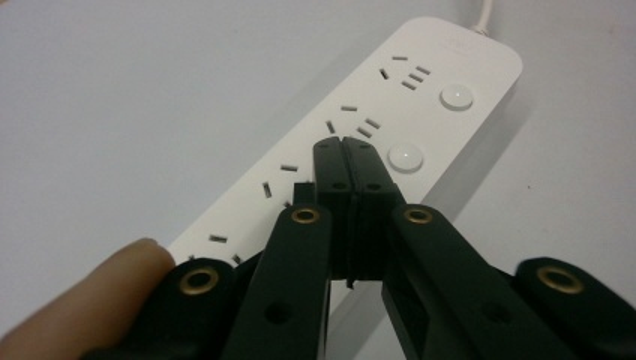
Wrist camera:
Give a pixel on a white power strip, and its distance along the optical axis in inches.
<386, 137>, 5.9 inches
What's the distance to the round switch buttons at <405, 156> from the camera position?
5.6 inches.
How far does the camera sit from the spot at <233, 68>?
8.9 inches.
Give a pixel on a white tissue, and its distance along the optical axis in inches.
Not in frame.
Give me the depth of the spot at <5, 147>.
8.4 inches.
